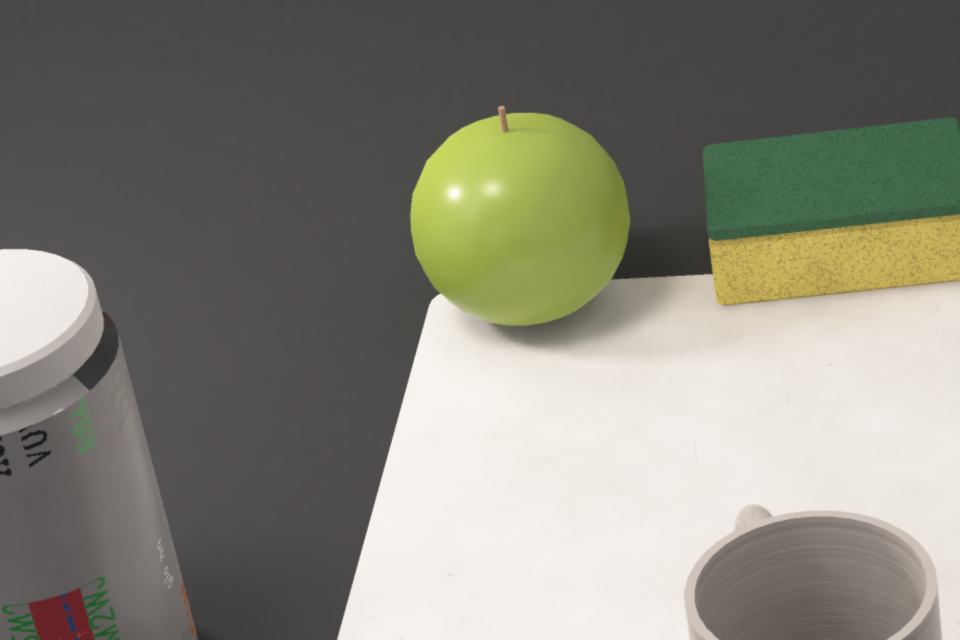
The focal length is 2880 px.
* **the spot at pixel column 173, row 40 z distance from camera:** 137.8cm
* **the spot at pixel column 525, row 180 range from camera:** 107.0cm
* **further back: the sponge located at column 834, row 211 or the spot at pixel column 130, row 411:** the sponge located at column 834, row 211
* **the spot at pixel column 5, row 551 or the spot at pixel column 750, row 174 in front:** the spot at pixel column 5, row 551
